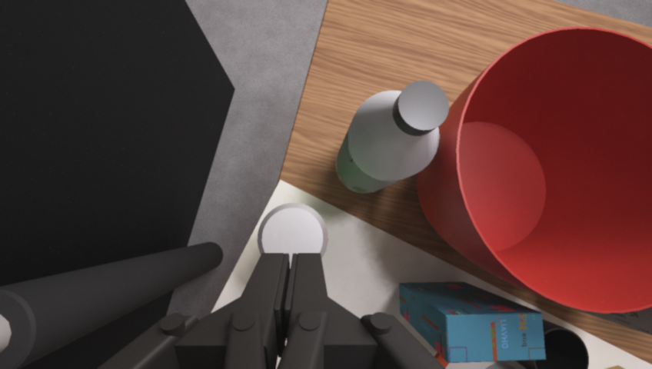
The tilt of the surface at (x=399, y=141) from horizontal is 61 deg.
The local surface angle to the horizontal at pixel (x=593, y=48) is 88 deg.
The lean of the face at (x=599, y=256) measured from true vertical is 9 deg.
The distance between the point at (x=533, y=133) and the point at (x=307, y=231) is 0.308 m.
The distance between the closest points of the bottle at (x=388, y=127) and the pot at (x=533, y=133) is 0.005 m.
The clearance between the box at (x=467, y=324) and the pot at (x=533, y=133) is 0.013 m.
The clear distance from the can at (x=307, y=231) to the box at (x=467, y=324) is 0.104 m.
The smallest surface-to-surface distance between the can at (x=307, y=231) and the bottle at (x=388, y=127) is 0.050 m.
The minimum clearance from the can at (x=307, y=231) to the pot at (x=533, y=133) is 0.096 m.
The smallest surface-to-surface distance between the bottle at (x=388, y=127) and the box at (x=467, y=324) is 0.109 m.
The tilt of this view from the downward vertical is 7 deg.
